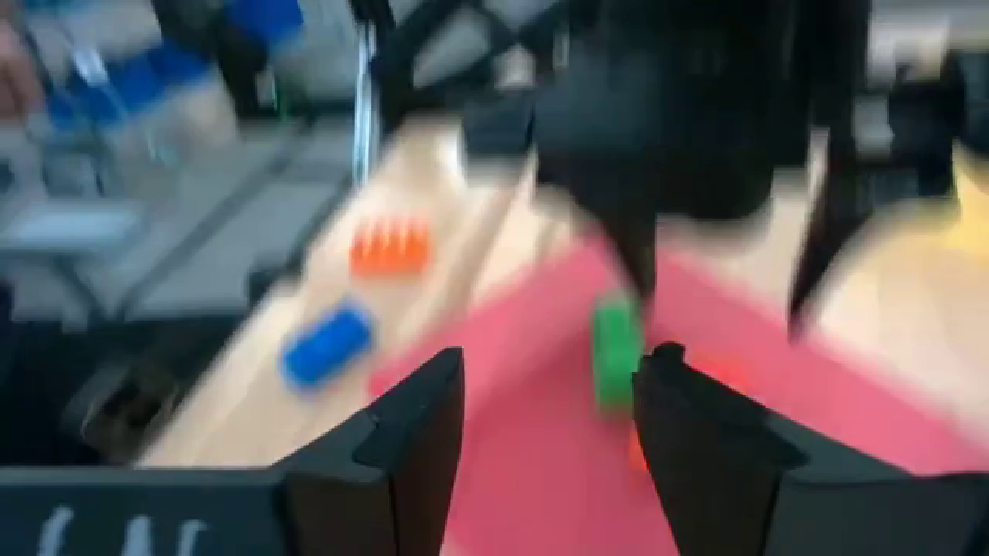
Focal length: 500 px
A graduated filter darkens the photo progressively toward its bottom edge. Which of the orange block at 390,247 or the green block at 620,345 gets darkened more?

The green block.

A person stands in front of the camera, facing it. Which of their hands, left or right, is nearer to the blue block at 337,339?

Right.

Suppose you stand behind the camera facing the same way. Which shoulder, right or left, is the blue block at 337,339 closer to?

Left.

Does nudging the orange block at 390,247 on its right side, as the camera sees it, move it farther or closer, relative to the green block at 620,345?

Farther.

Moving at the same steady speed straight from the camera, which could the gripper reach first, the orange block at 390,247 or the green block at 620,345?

The green block.

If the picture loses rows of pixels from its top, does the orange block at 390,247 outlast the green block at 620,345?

No.

